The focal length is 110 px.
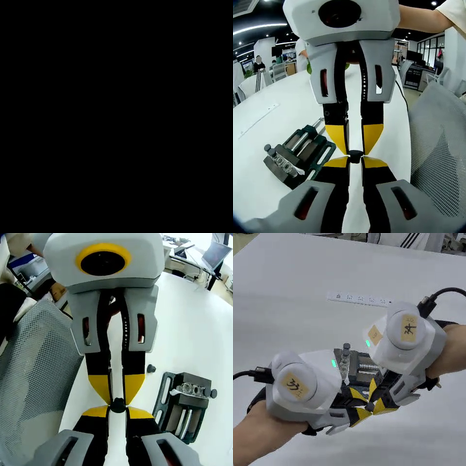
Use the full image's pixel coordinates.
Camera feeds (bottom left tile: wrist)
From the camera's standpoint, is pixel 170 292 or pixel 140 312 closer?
pixel 140 312

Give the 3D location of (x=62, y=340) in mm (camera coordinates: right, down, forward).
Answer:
(-121, -22, 221)

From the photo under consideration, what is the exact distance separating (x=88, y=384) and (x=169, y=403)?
6.90 inches

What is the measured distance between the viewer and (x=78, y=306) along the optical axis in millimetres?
86

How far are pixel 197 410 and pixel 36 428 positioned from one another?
15.75 inches

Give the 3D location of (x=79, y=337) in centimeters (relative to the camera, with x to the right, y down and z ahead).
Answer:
(-3.4, -1.2, 9.4)

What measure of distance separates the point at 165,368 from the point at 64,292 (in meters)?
1.666

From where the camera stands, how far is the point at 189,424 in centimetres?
13.6

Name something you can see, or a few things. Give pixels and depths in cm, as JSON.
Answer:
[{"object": "loose stopper", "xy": [151, 368], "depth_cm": 20.9}]

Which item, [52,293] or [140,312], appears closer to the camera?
[140,312]

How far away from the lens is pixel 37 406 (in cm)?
18.5

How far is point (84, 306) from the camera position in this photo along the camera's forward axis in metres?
0.086

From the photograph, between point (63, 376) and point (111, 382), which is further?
point (63, 376)

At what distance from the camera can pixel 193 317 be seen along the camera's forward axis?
27.3 centimetres

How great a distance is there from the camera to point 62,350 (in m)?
0.226

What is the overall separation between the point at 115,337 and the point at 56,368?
0.159 meters

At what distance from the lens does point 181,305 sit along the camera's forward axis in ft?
0.970

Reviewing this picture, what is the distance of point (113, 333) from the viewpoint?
265mm
